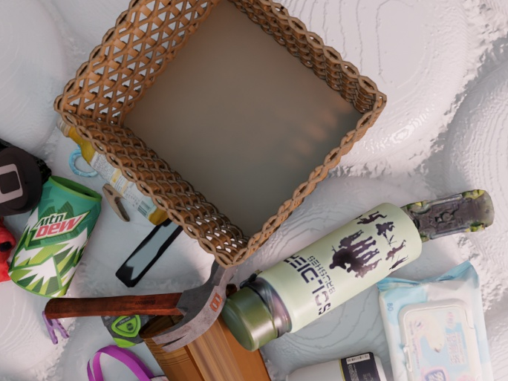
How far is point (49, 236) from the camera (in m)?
0.851
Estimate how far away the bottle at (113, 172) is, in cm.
86.6
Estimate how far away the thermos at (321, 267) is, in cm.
76.8
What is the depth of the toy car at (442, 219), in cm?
79.2
